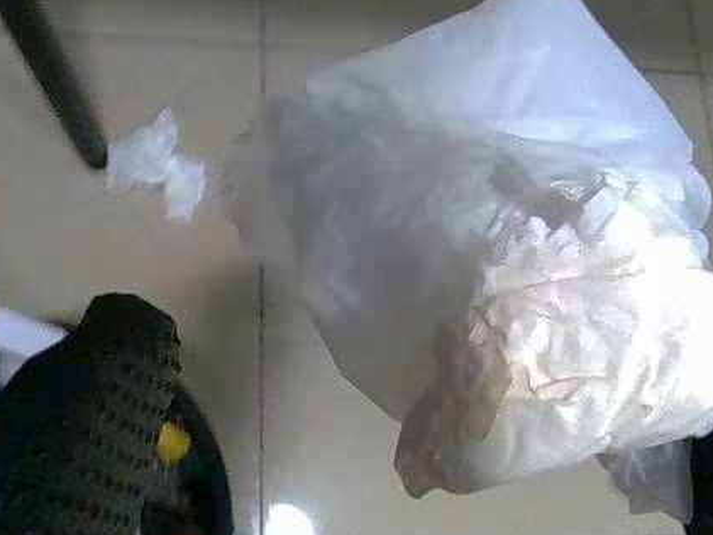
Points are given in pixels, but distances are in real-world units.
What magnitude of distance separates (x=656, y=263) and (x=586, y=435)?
1.8 centimetres

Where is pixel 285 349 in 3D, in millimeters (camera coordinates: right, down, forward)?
(-71, 81, 676)

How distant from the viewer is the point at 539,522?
66.5cm

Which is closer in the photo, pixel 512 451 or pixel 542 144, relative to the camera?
pixel 512 451

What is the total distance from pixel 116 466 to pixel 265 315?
2.024 feet

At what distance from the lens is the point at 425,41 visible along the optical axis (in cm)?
12.0

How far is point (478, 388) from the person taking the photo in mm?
61

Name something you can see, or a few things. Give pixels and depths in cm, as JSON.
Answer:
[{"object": "crumpled white plastic bag", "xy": [497, 283], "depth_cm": 6.5}]

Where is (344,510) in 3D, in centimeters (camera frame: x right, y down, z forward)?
(-1.2, 23.2, 64.7)

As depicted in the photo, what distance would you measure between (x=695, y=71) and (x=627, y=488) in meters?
0.880

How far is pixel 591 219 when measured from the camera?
0.067 meters

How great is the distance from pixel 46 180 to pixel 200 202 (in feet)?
0.506

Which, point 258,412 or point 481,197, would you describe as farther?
point 258,412

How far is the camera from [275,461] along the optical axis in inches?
25.70

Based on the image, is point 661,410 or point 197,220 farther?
point 197,220

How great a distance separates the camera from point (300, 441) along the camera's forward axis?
2.157 feet

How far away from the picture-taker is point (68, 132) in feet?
2.100

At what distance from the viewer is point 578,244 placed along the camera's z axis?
0.066 m
